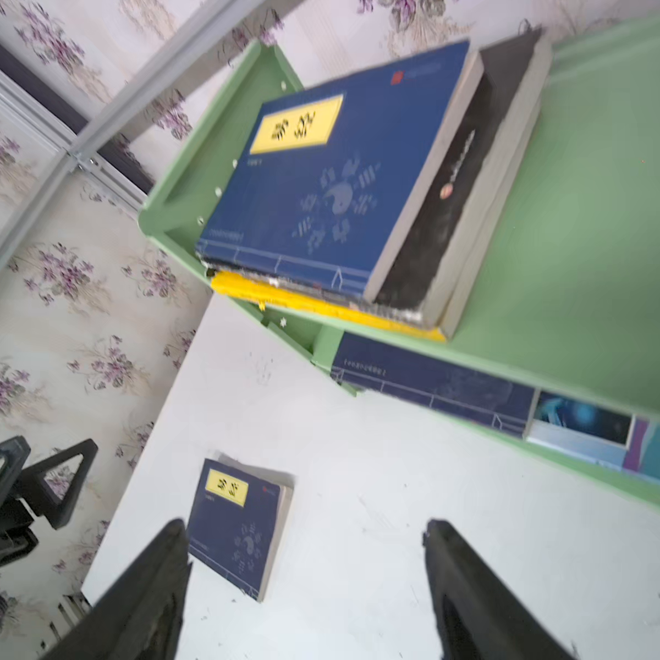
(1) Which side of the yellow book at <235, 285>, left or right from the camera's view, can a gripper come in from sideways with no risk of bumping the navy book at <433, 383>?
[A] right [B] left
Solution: [B] left
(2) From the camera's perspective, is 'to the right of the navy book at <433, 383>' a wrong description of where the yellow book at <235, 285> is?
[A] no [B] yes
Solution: [B] yes
